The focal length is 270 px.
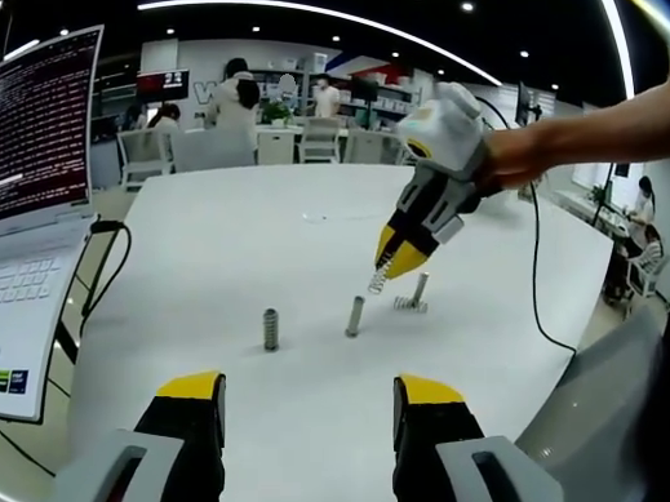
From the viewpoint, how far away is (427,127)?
0.208 meters

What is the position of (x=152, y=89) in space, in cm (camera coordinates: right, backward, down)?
(-205.2, -221.8, -188.8)

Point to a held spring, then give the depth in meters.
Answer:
(380, 278), 0.296 meters

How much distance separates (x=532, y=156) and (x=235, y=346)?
391 mm

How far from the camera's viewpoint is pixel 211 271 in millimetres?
414

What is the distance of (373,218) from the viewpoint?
27.23 inches

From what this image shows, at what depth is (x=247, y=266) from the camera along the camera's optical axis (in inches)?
17.36

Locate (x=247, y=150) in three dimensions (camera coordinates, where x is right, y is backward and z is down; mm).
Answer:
(-445, -1288, -522)

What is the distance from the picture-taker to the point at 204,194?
74.6 centimetres

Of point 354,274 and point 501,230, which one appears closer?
point 354,274

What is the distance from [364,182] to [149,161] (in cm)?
196.8

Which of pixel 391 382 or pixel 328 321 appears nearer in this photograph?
pixel 391 382

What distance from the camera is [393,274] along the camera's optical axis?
281 mm

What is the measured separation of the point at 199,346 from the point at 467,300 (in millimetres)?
417

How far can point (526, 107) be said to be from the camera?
5.404 ft

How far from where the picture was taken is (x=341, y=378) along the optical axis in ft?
0.903

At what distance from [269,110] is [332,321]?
3812mm

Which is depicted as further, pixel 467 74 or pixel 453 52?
pixel 467 74
